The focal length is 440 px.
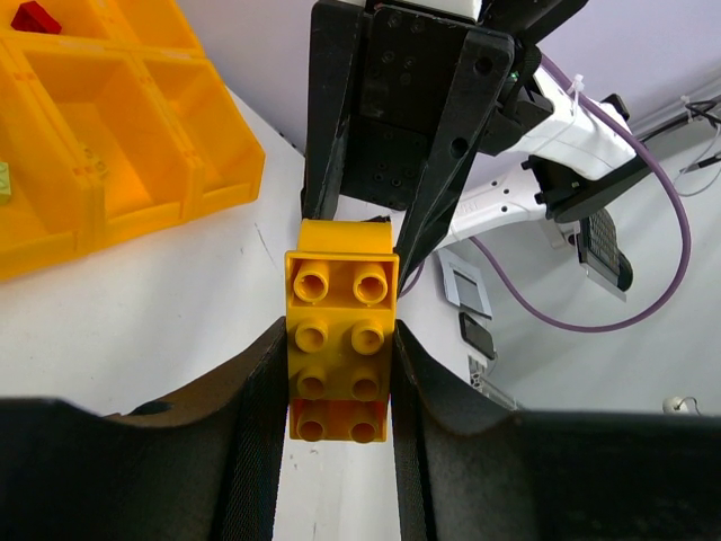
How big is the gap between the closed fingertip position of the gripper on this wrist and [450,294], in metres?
0.878

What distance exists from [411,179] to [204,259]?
0.380 metres

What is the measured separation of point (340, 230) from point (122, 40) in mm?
464

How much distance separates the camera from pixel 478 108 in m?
0.180

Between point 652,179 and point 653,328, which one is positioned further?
point 653,328

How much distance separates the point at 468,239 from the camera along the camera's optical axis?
116.4 cm

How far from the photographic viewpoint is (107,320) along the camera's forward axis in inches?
16.31

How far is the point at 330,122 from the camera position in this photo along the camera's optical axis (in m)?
0.190

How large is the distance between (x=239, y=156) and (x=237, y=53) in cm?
22.4

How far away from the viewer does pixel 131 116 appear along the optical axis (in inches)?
18.52

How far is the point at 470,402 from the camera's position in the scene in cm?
8.1

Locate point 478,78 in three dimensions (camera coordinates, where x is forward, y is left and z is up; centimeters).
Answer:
(17.5, -4.8, 7.8)

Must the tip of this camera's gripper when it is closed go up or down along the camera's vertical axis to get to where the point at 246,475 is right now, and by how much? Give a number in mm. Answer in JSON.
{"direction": "down", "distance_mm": 20}

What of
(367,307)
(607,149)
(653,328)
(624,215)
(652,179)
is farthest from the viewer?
(653,328)

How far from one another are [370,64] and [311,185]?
0.190 ft

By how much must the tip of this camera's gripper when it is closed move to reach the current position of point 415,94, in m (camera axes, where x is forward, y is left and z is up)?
(0.043, -0.030, 0.096)

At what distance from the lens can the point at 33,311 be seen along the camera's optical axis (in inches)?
14.52

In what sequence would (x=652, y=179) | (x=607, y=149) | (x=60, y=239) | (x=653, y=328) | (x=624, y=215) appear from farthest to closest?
(x=653, y=328) → (x=624, y=215) → (x=652, y=179) → (x=607, y=149) → (x=60, y=239)

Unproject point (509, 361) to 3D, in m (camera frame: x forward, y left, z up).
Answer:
(1.561, -0.535, -0.312)

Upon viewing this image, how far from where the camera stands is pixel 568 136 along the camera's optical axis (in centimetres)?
40.1

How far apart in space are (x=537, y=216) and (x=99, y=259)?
0.473 m

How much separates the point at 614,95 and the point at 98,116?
1.832 feet

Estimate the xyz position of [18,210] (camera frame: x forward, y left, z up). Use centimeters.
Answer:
(38.8, 30.3, 5.6)

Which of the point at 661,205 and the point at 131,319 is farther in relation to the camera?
the point at 661,205

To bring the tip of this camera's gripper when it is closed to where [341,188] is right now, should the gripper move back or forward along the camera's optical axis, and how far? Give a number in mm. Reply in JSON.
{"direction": "forward", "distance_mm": 85}

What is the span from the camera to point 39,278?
0.383 m

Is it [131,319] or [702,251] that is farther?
[702,251]
